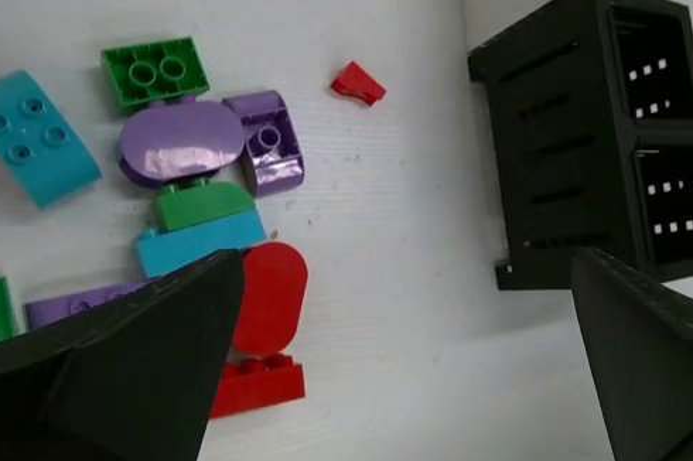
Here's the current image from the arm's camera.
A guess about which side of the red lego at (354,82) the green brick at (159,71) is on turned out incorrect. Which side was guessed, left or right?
right
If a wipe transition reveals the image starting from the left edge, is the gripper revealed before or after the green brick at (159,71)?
after
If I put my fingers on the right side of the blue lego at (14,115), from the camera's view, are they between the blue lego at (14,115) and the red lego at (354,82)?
yes
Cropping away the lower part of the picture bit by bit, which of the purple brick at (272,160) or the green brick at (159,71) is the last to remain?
the green brick
